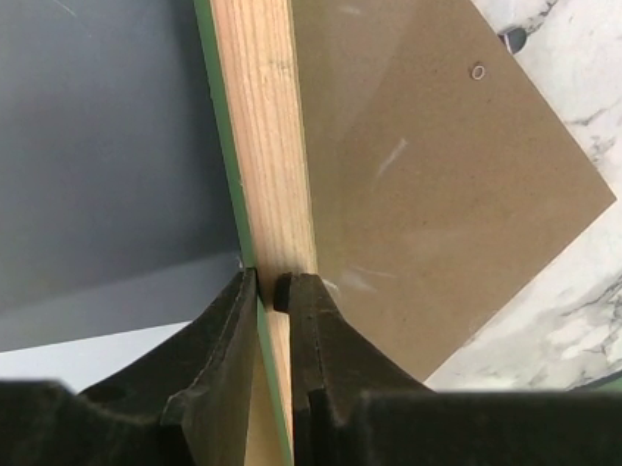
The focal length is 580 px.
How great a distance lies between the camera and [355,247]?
180 millimetres

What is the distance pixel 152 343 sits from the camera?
0.17 metres

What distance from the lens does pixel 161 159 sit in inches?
5.57

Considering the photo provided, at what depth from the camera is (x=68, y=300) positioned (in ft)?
0.51

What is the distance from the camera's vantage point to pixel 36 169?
0.13 m

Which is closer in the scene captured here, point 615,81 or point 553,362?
point 615,81

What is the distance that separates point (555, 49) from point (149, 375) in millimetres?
151

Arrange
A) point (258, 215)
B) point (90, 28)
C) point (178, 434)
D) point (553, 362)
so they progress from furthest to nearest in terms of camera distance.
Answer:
point (553, 362) > point (258, 215) > point (90, 28) > point (178, 434)

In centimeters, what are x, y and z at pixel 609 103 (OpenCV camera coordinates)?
(10.0, -4.3, 19.2)

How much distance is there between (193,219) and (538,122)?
0.11 m

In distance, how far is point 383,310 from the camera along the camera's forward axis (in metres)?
0.20

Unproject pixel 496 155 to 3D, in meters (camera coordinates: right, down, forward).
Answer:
(0.058, -0.024, 0.179)

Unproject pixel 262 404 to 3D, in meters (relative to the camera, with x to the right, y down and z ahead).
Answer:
(-0.017, 0.059, 0.198)

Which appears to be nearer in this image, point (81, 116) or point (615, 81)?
point (81, 116)

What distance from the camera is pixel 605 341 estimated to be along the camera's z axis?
0.28m

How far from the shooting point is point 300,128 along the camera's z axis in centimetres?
13.5

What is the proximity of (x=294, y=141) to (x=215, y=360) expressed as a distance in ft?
0.20

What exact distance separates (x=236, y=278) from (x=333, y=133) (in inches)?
1.88

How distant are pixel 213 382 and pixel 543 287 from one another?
191 millimetres

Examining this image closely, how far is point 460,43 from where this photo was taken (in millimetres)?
152

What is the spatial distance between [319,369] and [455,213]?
114mm

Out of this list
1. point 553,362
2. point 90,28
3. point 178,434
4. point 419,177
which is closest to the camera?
point 178,434

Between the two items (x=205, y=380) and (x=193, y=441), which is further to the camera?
(x=205, y=380)
